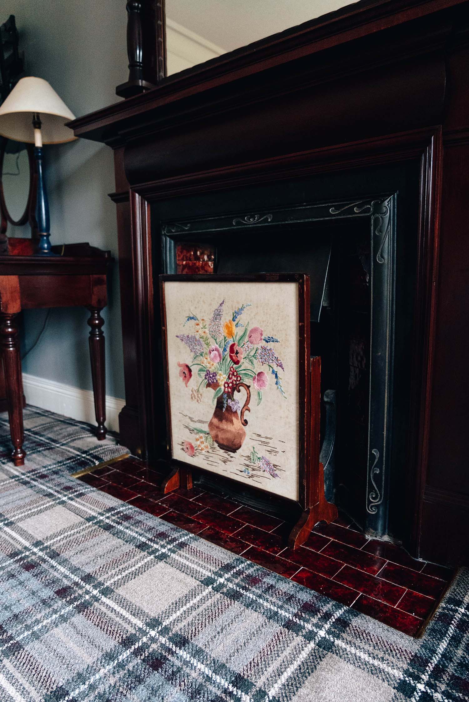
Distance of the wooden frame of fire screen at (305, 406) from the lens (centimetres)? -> 148.3 cm.
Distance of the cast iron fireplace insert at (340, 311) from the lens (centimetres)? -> 171.3 cm.
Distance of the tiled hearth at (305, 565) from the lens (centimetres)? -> 149.4 cm.
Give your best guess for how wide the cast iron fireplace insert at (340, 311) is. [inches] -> 39.2 in.
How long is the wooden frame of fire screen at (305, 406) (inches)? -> 26.6 in.
